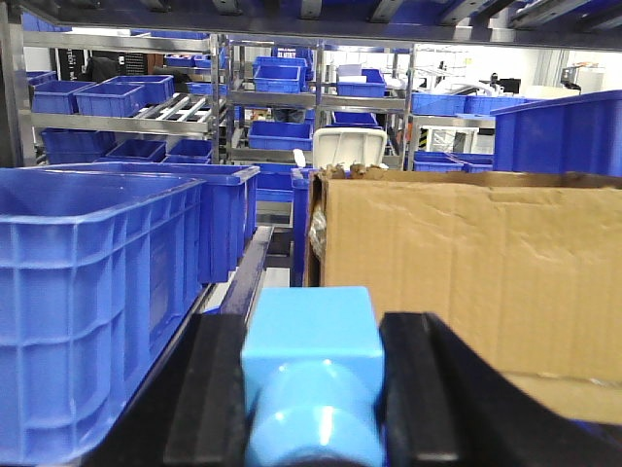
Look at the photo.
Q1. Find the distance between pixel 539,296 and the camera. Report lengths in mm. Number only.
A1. 396

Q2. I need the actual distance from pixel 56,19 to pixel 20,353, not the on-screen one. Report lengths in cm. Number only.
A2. 91.0

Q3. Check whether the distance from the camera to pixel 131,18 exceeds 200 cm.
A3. No

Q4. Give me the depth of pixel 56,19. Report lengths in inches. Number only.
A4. 39.0

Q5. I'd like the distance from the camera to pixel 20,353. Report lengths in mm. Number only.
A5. 303

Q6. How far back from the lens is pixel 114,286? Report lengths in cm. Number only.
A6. 35.6

